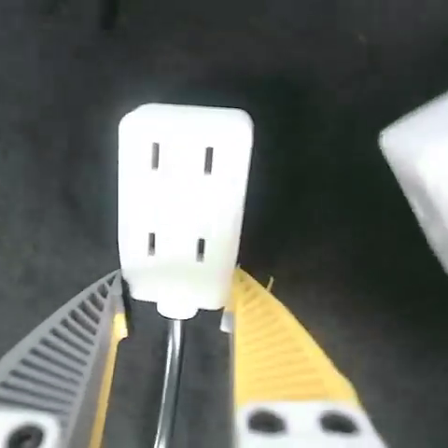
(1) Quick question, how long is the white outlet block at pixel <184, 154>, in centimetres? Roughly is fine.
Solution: It's 6 cm long.
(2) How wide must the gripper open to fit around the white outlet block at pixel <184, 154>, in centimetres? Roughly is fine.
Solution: Somewhere near 3 cm.
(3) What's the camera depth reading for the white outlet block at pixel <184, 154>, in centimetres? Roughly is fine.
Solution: Roughly 10 cm.
